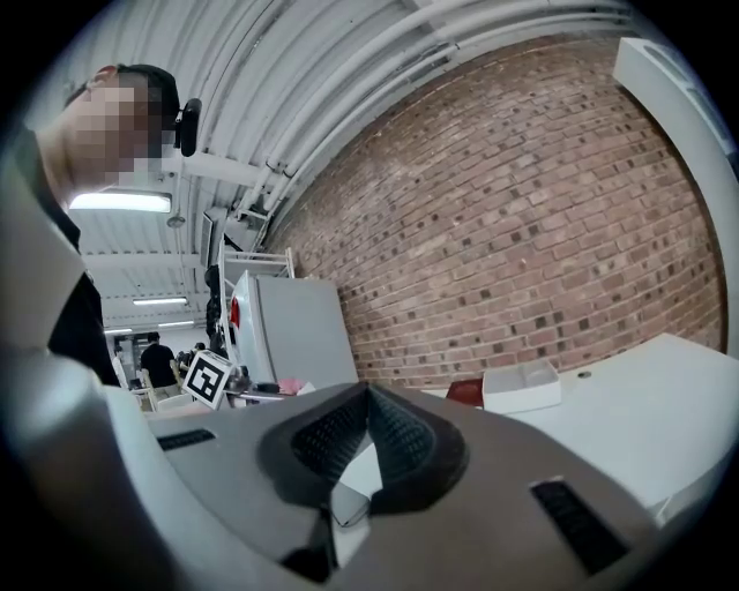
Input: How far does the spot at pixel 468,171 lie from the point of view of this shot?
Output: 65.2 centimeters
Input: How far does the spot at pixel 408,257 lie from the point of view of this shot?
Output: 87.0 centimeters
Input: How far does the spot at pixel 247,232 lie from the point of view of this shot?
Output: 176.9 centimeters
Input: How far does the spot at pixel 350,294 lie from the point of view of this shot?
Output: 113.1 centimeters
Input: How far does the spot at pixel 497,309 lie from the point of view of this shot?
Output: 62.4 centimeters
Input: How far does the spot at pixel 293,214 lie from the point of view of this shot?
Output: 161.6 centimeters
